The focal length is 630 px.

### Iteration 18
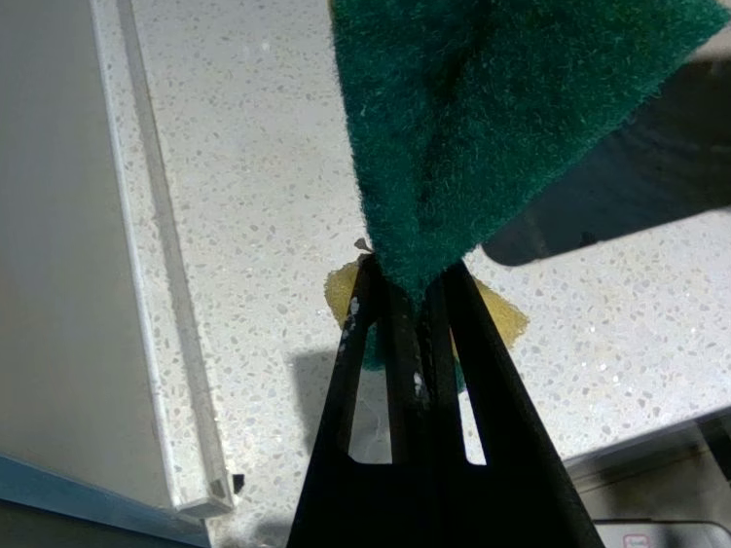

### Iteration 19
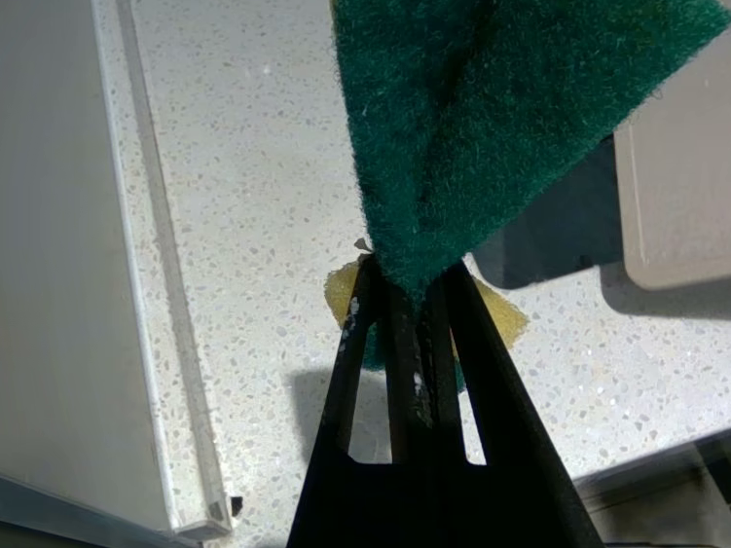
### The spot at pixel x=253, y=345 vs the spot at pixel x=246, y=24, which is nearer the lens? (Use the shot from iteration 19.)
The spot at pixel x=253, y=345.

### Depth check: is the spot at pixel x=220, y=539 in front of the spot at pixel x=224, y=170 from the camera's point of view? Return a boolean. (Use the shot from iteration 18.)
True

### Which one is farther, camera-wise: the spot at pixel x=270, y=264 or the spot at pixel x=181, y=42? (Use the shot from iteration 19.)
The spot at pixel x=181, y=42.

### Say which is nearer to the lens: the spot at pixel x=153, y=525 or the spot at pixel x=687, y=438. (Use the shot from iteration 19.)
The spot at pixel x=153, y=525.

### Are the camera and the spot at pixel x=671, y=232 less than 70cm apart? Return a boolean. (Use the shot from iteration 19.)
True

